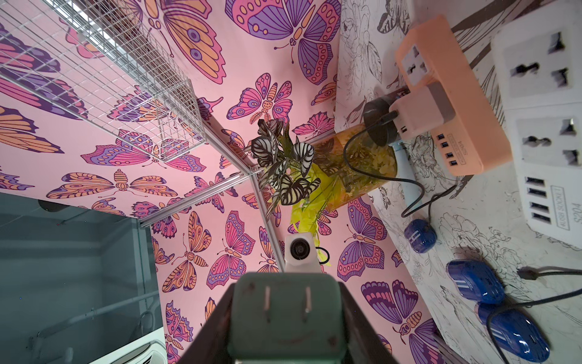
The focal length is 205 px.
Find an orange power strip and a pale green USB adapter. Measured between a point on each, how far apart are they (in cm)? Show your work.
Orange power strip: at (453, 94), depth ≈ 20.4 cm
Pale green USB adapter: at (287, 321), depth ≈ 7.3 cm
Offset in the image plane ≈ 20.9 cm
Depth offset = 20.4 − 7.3 = 13.1 cm
Distance = √(offset in the image plane² + depth offset²) = √(20.9² + 13.1²) = 24.7 cm
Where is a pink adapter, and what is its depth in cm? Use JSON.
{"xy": [422, 106], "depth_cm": 20.6}
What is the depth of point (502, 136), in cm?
19.7
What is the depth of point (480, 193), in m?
0.255
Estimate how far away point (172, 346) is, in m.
0.813
